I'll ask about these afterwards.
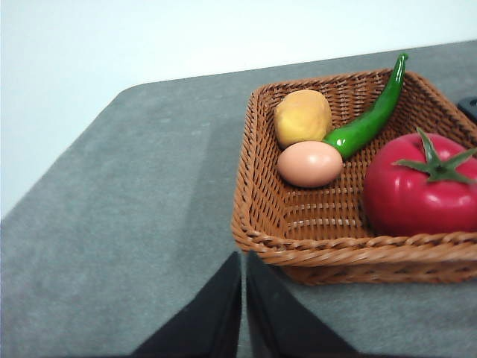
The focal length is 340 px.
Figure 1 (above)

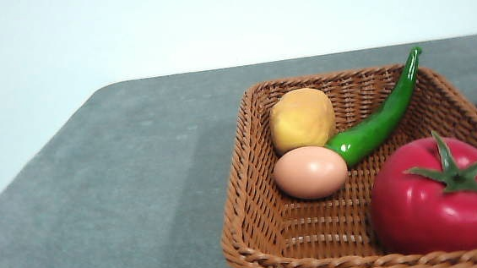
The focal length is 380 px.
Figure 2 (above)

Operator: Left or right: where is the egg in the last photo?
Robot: right
